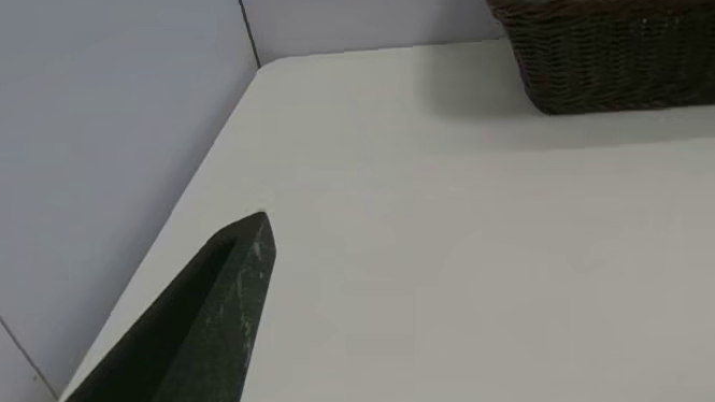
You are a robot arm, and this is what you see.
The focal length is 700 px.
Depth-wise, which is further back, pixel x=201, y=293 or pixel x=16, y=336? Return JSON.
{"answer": "pixel x=16, y=336"}
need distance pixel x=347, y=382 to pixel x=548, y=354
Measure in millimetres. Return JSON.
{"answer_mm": 98}
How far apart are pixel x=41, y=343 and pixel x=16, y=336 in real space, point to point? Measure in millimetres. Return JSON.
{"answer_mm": 17}
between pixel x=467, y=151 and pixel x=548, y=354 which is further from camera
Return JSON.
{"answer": "pixel x=467, y=151"}
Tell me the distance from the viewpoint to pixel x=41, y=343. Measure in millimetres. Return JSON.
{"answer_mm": 378}
